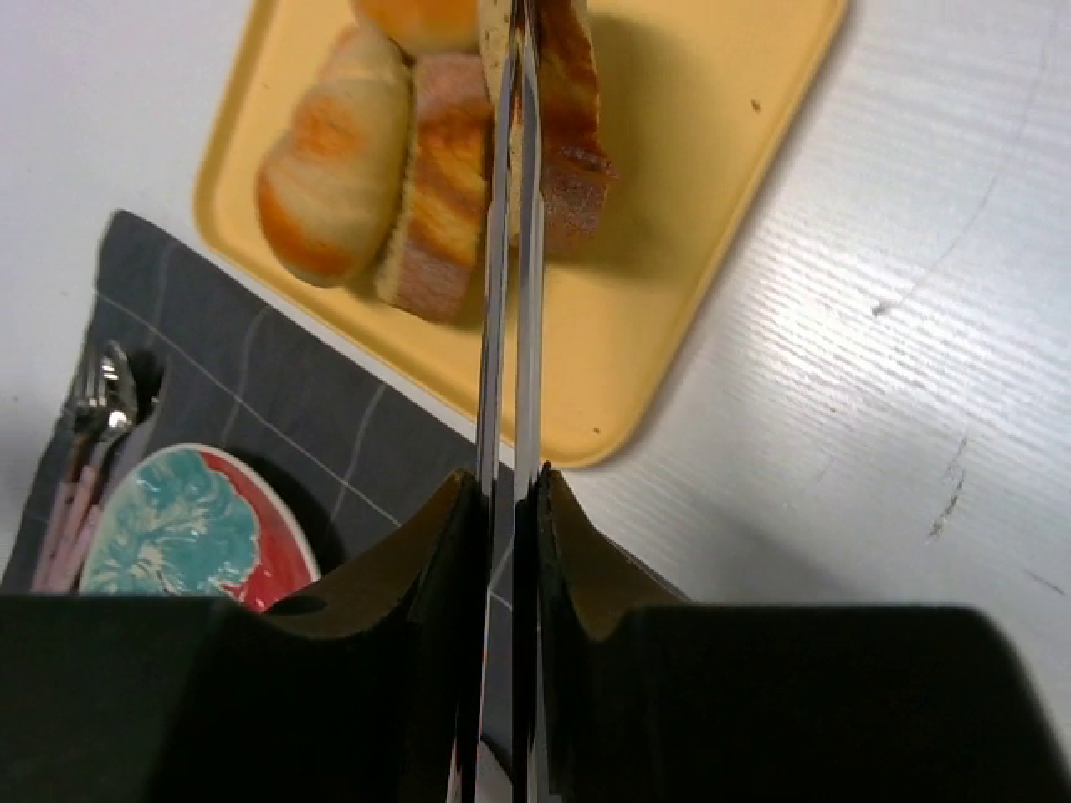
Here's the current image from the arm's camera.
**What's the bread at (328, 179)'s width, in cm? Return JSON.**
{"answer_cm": 4.7}

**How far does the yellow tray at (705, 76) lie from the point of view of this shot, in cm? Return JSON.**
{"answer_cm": 24.3}

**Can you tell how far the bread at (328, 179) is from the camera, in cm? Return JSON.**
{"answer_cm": 25.2}

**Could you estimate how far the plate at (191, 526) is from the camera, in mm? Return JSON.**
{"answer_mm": 378}

